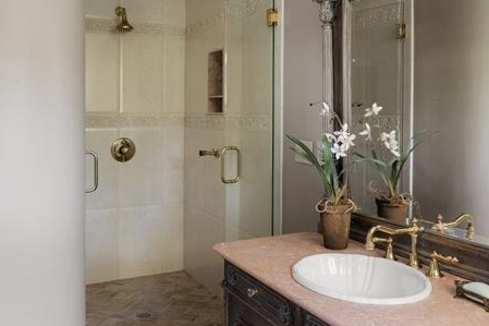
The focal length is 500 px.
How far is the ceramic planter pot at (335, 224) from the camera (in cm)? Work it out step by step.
Endpoints: (339, 200), (339, 250)
Physical size ≈ 17.7 cm
Size in the image = 250 - 200 = 50 px
Distance = focal length * physical size / size in the image = 500 * 17.7 / 50 = 177.0 cm
